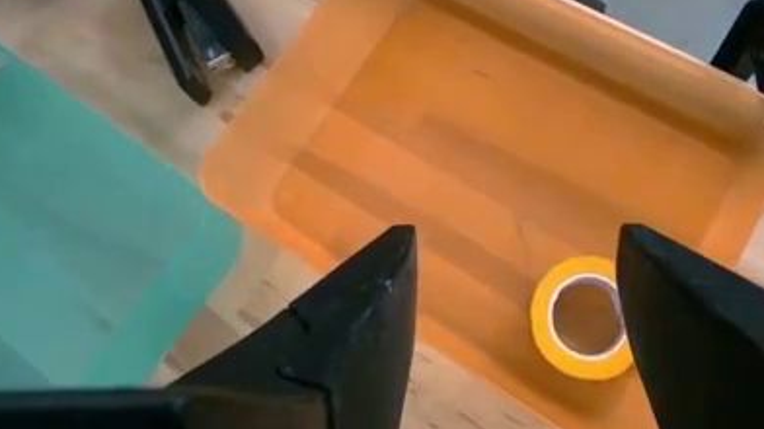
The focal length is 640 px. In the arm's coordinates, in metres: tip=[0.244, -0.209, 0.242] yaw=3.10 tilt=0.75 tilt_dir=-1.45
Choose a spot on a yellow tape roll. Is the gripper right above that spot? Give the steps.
Yellow tape roll: pixel (583, 316)
Where the gripper would land: (552, 344)
Error right in the image: about 0.016 m
Error up in the image: about 0.017 m
Image right, in the arm's axes = (cos(yaw), sin(yaw)) = (cos(3.10), sin(3.10)) = (-0.999, 0.042)
Image up, in the arm's axes = (-sin(yaw), cos(yaw)) = (-0.042, -0.999)
Move = error right * image right + error up * image up = 0.016 * (-0.999, 0.042) + 0.017 * (-0.042, -0.999) = (-0.017, -0.016) m
Goal = tip + move = (0.244, -0.209) + (-0.017, -0.016) = (0.227, -0.225) m
Distance to move = sqrt((-0.017)^2 + (-0.016)^2) = 0.023 m
Lined up (within 0.02 m)? 0.023 >= 0.02, so no
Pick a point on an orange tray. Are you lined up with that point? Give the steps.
Orange tray: pixel (687, 123)
Where the gripper would land: (552, 344)
Error right in the image: about 0.083 m
Error up in the image: about 0.124 m
Image right, in the arm's axes = (cos(yaw), sin(yaw)) = (cos(3.10), sin(3.10)) = (-0.999, 0.042)
Image up, in the arm's axes = (-sin(yaw), cos(yaw)) = (-0.042, -0.999)
Move = error right * image right + error up * image up = 0.083 * (-0.999, 0.042) + 0.124 * (-0.042, -0.999) = (-0.088, -0.120) m
Goal = tip + move = (0.244, -0.209) + (-0.088, -0.120) = (0.156, -0.329) m
Distance to move = sqrt((-0.088)^2 + (-0.120)^2) = 0.149 m
Lined up (within 0.02 m)? 0.149 >= 0.02, so no
